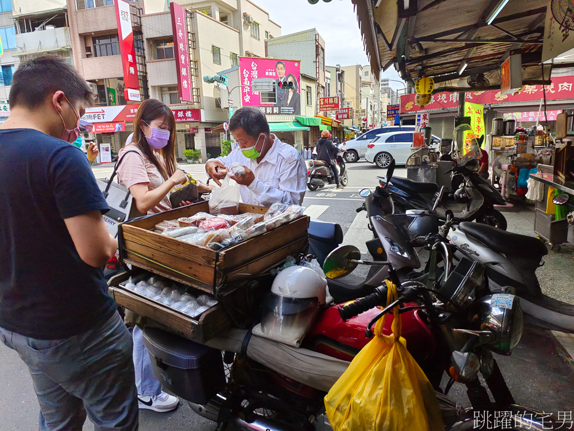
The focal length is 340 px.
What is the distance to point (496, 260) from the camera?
2406 millimetres

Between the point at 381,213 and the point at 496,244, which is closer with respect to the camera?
the point at 496,244

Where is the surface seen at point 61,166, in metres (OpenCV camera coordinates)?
(-0.77, -0.17, 1.15)

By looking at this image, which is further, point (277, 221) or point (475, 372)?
point (277, 221)

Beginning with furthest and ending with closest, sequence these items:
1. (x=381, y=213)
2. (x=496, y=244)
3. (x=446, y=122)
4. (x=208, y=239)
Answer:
(x=446, y=122), (x=381, y=213), (x=496, y=244), (x=208, y=239)

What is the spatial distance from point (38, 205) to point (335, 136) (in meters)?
40.6

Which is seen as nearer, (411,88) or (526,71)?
(526,71)

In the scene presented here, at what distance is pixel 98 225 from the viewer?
1239 mm

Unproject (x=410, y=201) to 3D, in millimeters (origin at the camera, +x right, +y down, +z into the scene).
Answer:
(1663, -195, 4535)

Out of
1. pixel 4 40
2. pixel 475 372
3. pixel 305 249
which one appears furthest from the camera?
pixel 4 40

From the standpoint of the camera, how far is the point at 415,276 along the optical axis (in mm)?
1818

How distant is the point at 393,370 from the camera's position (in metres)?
1.11

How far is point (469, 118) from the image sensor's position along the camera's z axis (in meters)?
9.09

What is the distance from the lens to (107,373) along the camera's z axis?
4.47 feet

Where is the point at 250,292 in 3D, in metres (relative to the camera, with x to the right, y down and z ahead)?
(-0.17, 0.36, 1.58)

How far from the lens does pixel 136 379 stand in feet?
7.32

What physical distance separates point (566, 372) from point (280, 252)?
2394mm

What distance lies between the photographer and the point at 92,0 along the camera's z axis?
24.6 metres

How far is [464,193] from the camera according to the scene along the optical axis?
4582mm

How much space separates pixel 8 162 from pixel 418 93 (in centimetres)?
817

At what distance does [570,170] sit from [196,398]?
457 centimetres

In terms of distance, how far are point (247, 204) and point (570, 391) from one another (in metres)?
2.49

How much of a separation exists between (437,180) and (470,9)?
13.2 feet
